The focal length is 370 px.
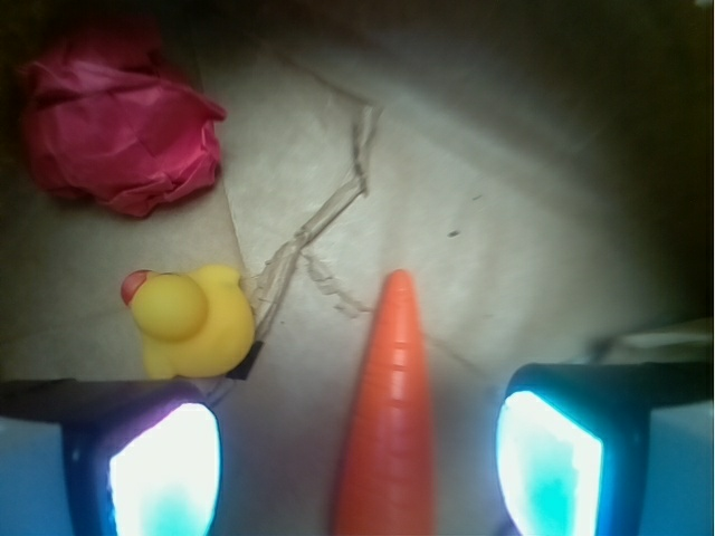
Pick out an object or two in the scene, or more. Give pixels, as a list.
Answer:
- orange carrot (390, 414)

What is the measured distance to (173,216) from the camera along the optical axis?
12.3 centimetres

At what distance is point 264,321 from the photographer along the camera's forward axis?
0.120 m

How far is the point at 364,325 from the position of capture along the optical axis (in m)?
0.123
